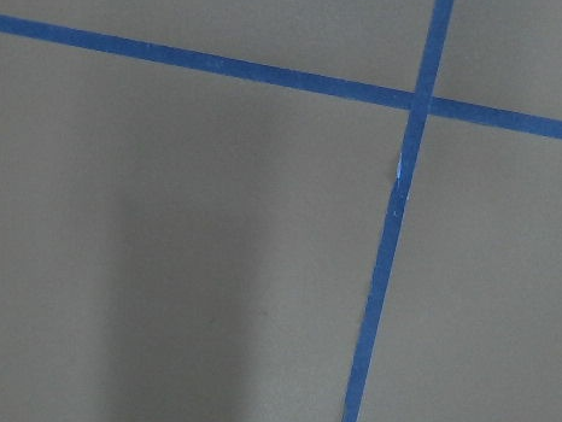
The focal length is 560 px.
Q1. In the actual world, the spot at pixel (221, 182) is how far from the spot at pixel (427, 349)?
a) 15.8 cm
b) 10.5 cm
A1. a) 15.8 cm

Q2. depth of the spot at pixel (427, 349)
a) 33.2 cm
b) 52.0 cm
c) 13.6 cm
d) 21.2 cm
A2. a) 33.2 cm

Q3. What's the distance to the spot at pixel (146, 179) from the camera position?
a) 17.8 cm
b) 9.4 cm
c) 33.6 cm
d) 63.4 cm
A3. c) 33.6 cm

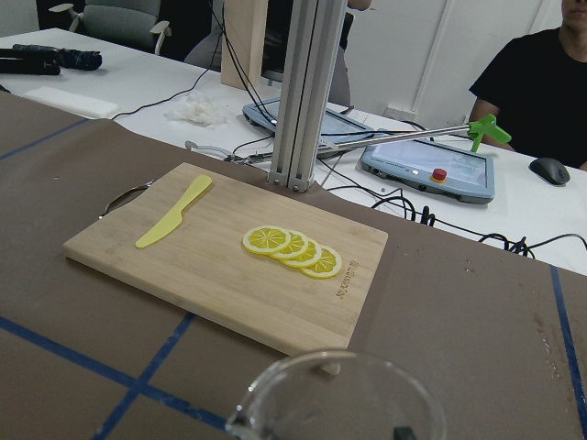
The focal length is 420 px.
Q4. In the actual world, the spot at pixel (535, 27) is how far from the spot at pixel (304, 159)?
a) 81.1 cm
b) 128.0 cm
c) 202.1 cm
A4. c) 202.1 cm

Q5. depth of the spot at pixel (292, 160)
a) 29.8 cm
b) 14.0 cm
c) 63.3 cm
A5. c) 63.3 cm

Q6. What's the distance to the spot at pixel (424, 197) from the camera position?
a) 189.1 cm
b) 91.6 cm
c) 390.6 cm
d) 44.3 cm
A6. b) 91.6 cm

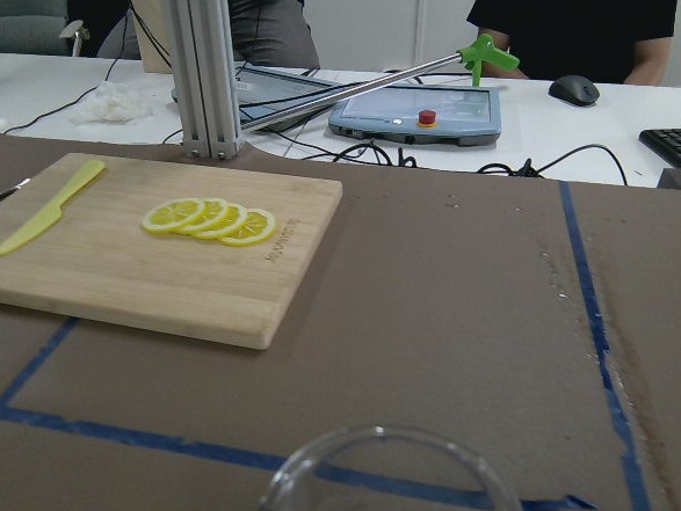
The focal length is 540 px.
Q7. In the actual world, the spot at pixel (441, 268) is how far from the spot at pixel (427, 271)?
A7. 1.3 cm

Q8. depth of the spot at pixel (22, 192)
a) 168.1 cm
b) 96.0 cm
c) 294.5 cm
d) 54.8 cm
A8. d) 54.8 cm

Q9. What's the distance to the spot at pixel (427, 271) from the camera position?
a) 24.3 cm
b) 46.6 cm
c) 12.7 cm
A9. b) 46.6 cm

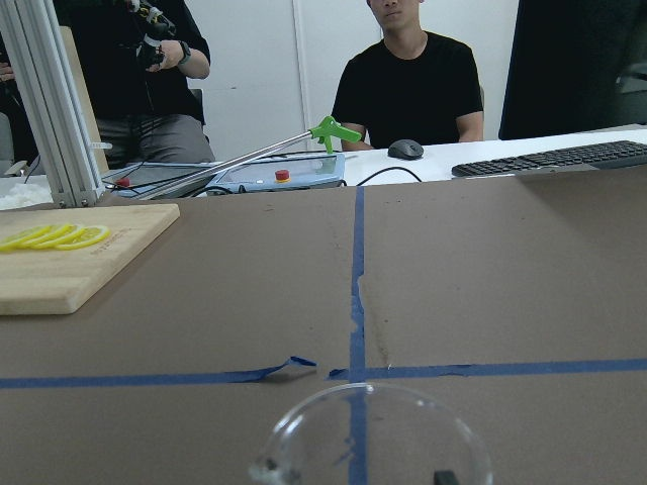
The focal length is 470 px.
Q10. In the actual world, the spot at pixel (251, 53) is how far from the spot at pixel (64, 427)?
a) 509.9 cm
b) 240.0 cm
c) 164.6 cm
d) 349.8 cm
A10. b) 240.0 cm

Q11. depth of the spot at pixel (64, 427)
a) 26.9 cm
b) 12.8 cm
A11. a) 26.9 cm

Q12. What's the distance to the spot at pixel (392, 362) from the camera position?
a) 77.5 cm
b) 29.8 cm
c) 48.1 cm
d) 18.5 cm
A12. b) 29.8 cm

